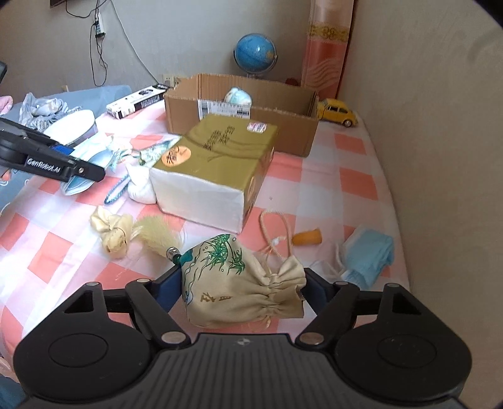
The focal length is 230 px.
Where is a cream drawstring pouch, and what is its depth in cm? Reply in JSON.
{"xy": [228, 287], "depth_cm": 11.3}
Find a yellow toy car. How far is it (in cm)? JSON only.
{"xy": [332, 109], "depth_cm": 41.5}
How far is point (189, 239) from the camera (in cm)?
22.7
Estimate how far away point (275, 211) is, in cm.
25.7
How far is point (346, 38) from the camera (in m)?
0.607
